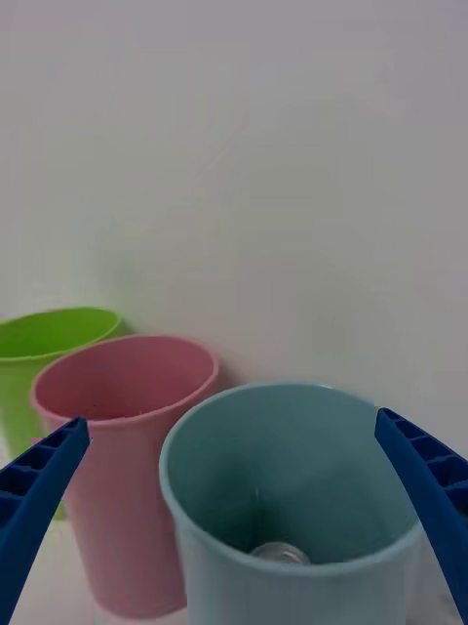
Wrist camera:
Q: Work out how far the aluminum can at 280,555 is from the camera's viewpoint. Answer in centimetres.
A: Its depth is about 35.0 cm.
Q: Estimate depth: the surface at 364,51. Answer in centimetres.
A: It's 24.0 cm away.
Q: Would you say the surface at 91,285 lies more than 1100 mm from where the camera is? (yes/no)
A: no
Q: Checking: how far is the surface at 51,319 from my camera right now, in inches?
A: That's 20.8 in.
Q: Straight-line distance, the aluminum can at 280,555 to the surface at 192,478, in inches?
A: About 5.4 in.
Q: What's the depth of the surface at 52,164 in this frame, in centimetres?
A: Its depth is about 52.2 cm.
